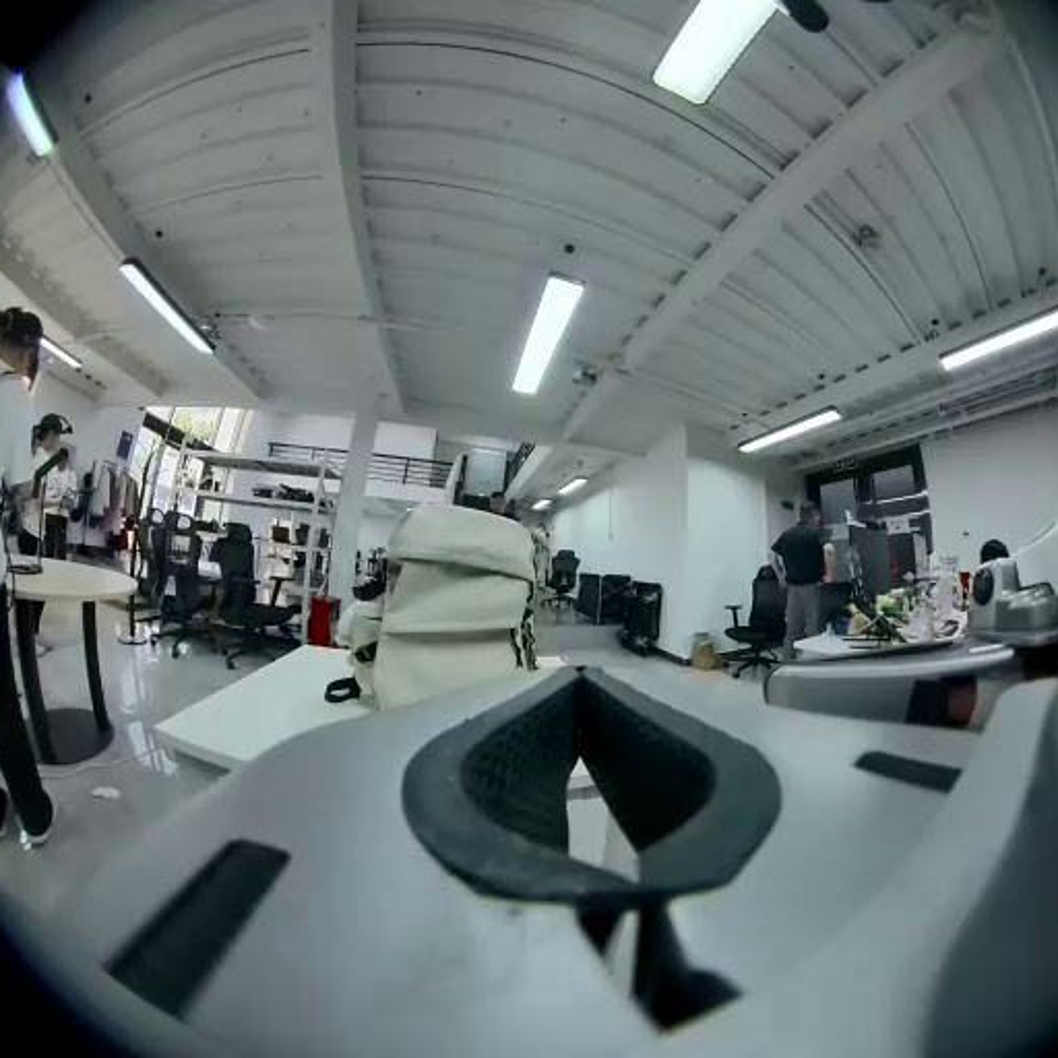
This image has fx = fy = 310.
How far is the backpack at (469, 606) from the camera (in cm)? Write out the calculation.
Physical size ≈ 26.0 cm
Opposite edges: (383, 606), (530, 606)
Apparent size = 530 − 383 = 147 px
Distance = focal length × physical size / apparent size = 310 × 26.0 / 147 = 54.8 cm
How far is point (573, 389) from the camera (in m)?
3.14
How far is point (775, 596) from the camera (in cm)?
301.0
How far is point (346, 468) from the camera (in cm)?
299.8
